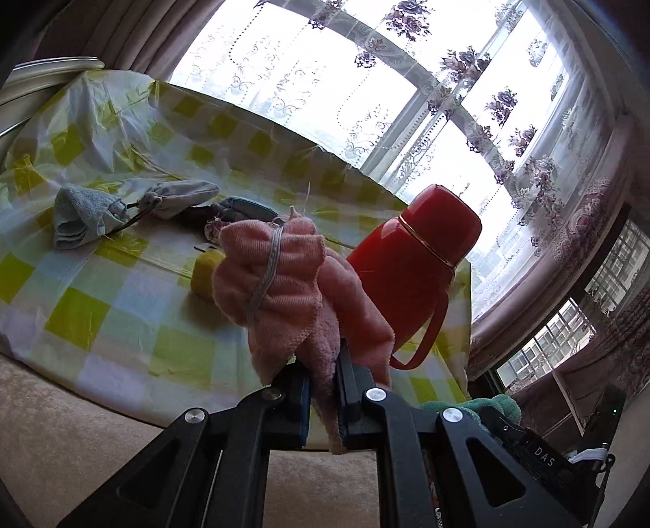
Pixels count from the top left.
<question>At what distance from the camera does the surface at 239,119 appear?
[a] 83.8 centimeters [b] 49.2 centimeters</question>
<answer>[b]</answer>
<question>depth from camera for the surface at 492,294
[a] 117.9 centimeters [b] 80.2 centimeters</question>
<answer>[a]</answer>
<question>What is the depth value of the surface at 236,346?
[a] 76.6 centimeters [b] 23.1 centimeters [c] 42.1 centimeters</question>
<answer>[b]</answer>
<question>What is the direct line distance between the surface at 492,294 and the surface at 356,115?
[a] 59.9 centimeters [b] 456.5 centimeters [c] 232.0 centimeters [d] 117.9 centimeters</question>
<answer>[d]</answer>
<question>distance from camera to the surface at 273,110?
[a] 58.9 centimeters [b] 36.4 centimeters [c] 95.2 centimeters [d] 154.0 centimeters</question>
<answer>[a]</answer>
